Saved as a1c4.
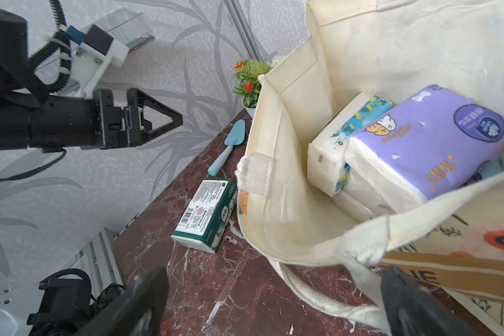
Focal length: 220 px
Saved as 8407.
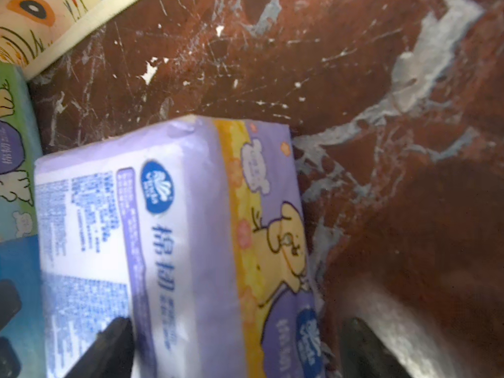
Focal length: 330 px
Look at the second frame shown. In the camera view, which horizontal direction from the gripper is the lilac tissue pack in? left
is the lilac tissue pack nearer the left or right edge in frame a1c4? right
